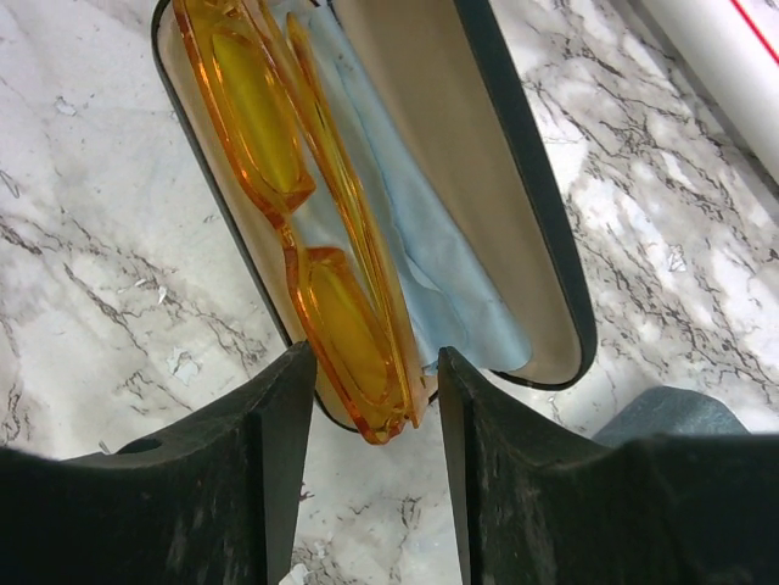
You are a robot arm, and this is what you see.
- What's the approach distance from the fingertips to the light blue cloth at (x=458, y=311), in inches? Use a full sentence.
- Looking down the gripper's axis, the fingertips are behind the light blue cloth at (x=458, y=311) by 1.1 inches.
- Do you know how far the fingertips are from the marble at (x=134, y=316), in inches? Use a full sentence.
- The straight-line distance between the gripper tips and the marble at (x=134, y=316) is 4.1 inches.
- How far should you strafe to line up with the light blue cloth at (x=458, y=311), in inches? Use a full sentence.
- Measured sideways from the fingers, the position of the light blue cloth at (x=458, y=311) is 1.2 inches to the right.
